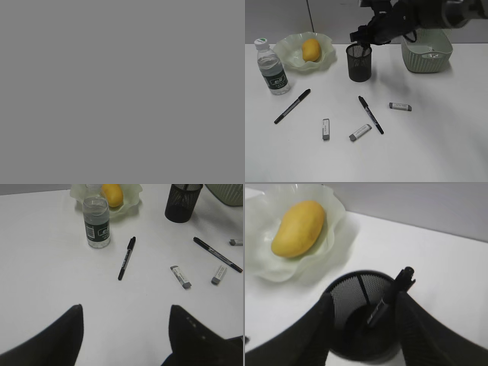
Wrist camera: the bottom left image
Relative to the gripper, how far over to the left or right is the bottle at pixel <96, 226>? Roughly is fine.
The side offset from the fingertips to the bottle at pixel <96, 226> works out to 6 centimetres to the left.
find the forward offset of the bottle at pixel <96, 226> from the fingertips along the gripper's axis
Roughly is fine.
The remaining forward travel before the fingers are even with the bottle at pixel <96, 226> is 32 centimetres.
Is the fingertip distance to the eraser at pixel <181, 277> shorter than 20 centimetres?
No
